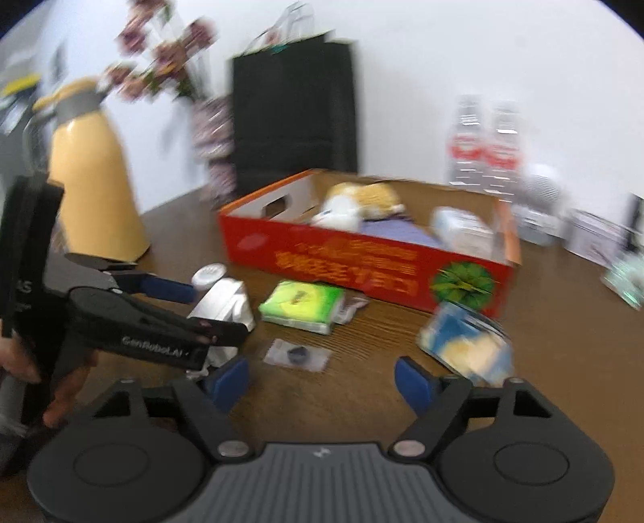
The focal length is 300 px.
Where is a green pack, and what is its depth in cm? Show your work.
Pixel: (302, 306)
Opposite edges: (269, 296), (338, 313)
Apparent size = √((338 − 269)² + (313 − 296)²) = 71 px
Real size ≈ 6.7 cm
Depth = focal length × real size ÷ apparent size = 300 × 6.7 ÷ 71 = 28.3 cm
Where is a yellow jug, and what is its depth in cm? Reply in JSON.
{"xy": [95, 181], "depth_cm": 30.9}
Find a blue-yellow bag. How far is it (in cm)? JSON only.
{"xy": [467, 346], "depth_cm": 20.3}
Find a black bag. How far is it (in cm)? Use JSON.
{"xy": [294, 117], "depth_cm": 46.2}
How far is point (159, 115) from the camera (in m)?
0.757
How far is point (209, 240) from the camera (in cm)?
44.0
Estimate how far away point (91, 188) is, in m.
0.309
